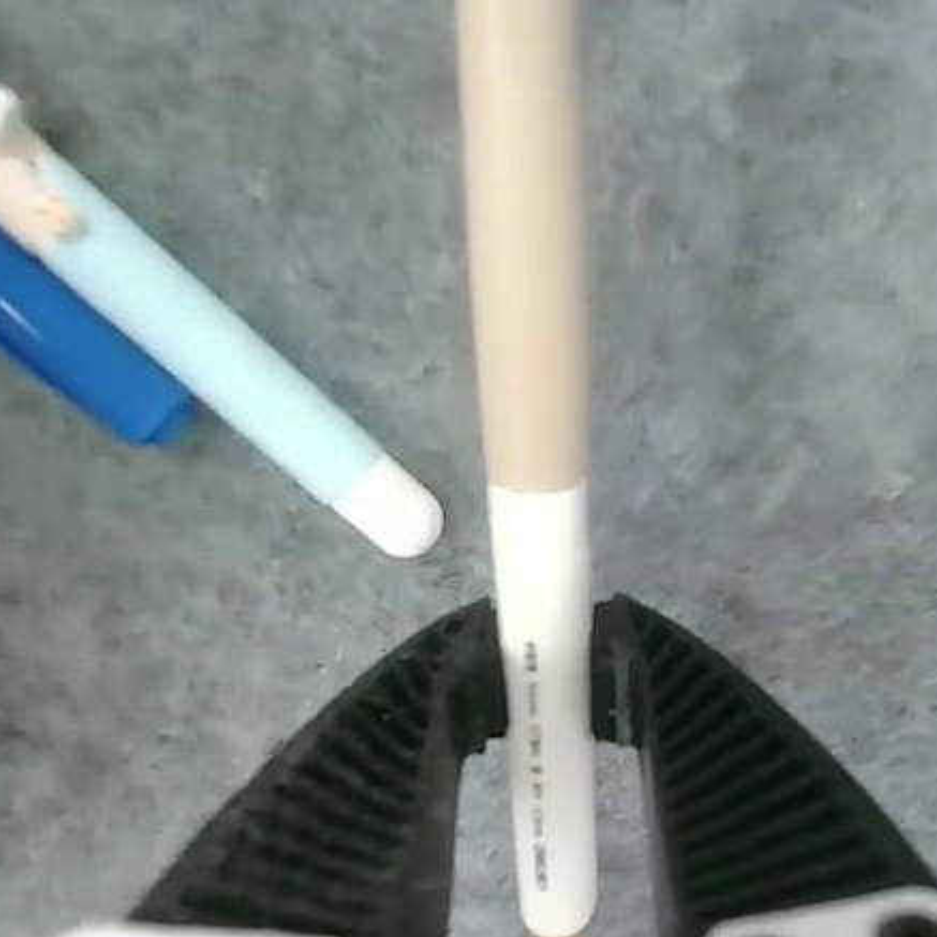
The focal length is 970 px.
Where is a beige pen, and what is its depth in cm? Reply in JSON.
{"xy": [524, 322], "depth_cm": 10.3}
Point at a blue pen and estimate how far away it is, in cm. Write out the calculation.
Pixel: (69, 331)
Edge pixels: (16, 358), (73, 292)
Size in the image = sqrt((73 - 16)^2 + (358 - 292)^2) = 87 px
True size: about 1.2 cm
Distance from the camera = focal length * true size / size in the image = 970 * 1.2 / 87 = 13.4 cm
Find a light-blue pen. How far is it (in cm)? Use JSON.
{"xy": [221, 365], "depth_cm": 13.3}
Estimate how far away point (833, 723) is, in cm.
16.4
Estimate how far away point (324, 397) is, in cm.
14.0
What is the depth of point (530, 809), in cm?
13.4
